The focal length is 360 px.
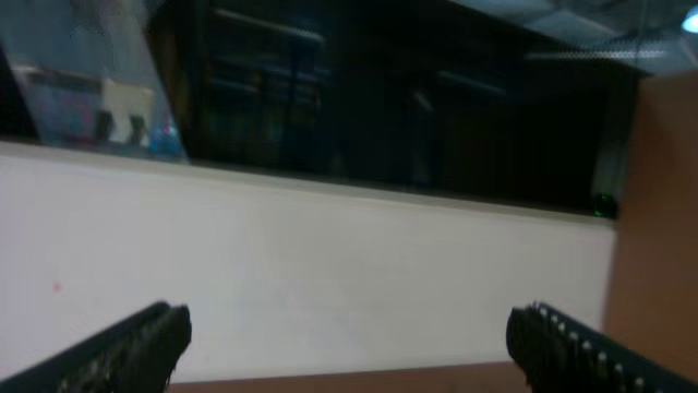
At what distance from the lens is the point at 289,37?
68.0cm

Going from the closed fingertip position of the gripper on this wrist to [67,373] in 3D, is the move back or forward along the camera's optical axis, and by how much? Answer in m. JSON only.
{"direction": "back", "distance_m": 0.035}

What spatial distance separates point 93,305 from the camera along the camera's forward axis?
0.559 metres

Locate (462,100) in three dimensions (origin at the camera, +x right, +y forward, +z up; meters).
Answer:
(0.262, 0.831, 0.226)

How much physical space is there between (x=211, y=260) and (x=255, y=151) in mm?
214

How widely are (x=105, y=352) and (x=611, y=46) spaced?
127.8 cm

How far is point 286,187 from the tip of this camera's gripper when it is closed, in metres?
0.574

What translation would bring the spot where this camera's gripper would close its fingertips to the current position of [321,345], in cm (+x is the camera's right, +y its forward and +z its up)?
(-5.9, 60.3, -25.9)

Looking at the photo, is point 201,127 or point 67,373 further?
point 201,127

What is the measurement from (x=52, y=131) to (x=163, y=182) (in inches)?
7.38

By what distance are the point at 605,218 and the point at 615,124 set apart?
275mm

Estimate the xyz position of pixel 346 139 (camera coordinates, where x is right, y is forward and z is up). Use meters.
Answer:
(-0.011, 0.732, 0.119)

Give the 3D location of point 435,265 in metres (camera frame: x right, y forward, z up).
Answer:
(0.186, 0.784, -0.152)

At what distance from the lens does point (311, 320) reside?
27.09 inches

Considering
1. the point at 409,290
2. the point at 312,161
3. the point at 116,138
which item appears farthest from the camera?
the point at 409,290

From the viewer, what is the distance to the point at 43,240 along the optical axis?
53.2 centimetres

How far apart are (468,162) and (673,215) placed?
50.6cm

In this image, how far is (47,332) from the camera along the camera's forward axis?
542mm

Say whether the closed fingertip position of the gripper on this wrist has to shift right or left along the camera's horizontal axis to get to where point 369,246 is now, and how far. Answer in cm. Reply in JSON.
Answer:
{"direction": "right", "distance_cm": 3.7}

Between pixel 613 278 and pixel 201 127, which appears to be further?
pixel 613 278

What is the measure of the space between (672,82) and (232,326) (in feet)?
3.784

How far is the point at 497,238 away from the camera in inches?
33.15

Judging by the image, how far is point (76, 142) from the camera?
0.571 meters

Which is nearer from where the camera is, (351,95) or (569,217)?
(351,95)

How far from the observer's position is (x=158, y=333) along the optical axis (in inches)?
3.41

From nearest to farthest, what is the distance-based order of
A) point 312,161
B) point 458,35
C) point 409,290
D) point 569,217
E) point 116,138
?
point 116,138
point 312,161
point 409,290
point 458,35
point 569,217

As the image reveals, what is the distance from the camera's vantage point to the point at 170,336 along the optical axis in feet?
0.308
